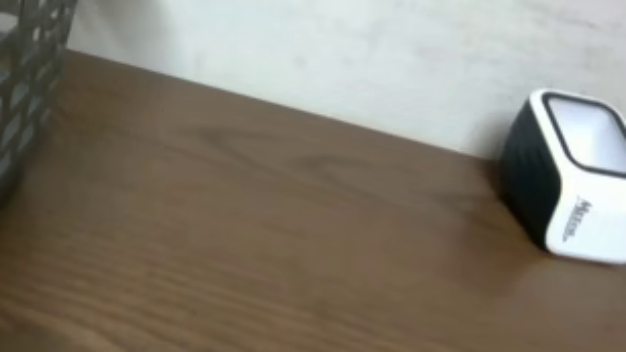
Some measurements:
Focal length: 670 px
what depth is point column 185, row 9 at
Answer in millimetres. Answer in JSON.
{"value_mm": 586}
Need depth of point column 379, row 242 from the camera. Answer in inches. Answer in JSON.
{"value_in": 19}
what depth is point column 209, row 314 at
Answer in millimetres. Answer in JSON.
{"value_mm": 355}
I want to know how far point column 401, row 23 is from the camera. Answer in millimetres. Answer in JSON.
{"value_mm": 598}
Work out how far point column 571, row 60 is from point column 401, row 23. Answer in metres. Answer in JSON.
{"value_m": 0.15}
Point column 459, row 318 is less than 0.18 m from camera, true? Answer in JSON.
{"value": false}
